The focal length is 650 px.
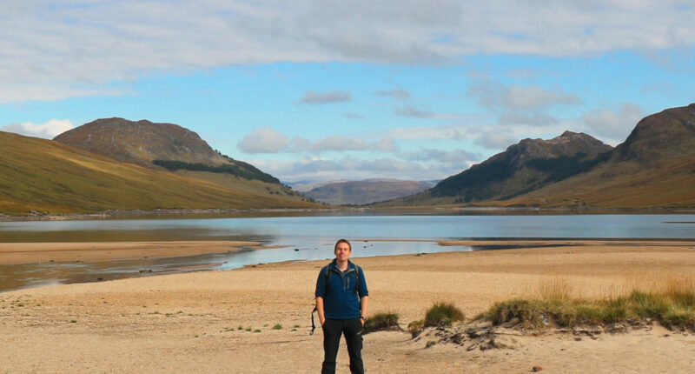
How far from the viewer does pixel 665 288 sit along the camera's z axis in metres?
20.3

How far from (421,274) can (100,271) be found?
25.8 meters

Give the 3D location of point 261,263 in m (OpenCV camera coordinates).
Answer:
(-7.79, 6.92, 59.06)

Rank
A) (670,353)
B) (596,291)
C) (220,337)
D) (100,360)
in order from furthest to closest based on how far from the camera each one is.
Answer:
(596,291) > (220,337) > (100,360) > (670,353)

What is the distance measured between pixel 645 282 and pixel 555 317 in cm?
1700

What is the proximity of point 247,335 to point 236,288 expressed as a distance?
1506 centimetres

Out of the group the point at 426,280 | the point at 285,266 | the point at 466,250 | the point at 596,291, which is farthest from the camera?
the point at 466,250

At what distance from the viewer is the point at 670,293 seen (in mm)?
18828

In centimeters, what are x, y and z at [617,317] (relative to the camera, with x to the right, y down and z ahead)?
(689, 332, 1656)

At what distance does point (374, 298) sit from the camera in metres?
30.2

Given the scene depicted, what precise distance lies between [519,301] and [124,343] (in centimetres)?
1241

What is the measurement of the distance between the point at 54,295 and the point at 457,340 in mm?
25110

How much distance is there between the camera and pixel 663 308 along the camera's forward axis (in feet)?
55.2

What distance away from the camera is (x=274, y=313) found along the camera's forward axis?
26.8 m

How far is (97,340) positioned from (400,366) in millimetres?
11203

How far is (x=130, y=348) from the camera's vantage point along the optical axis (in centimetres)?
1989

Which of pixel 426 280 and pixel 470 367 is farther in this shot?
pixel 426 280

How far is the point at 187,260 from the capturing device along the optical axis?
6131 cm

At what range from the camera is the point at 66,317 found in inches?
1053

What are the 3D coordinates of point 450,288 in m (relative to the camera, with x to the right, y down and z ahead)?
(5.38, 5.29, 33.91)

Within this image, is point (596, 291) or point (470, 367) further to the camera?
point (596, 291)

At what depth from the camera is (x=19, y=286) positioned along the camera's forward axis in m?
41.3

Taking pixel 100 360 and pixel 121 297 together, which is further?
pixel 121 297
